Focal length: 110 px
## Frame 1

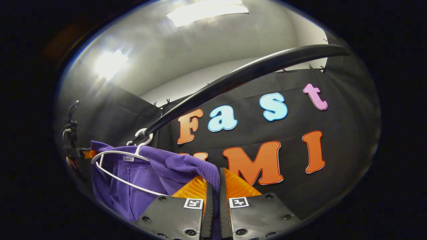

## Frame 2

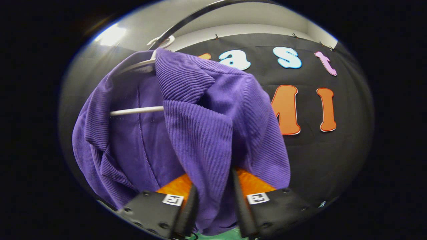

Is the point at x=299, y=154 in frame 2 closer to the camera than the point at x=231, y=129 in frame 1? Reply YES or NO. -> YES.
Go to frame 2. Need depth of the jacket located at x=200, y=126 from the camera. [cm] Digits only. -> 9.8
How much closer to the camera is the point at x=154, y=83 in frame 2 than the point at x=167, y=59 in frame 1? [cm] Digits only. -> 157.5
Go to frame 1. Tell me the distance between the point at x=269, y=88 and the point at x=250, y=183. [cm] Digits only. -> 83.2
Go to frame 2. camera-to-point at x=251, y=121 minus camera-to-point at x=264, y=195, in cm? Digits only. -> 5.0
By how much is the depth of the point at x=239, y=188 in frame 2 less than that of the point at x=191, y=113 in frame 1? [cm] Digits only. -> 94.0
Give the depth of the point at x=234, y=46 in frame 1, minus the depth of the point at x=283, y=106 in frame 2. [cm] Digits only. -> 111.6
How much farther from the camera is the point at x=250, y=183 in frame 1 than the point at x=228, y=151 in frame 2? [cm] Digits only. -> 44.7
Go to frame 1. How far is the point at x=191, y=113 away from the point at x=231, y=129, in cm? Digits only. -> 45.8
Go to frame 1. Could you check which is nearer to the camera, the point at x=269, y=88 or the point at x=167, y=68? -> point at x=269, y=88
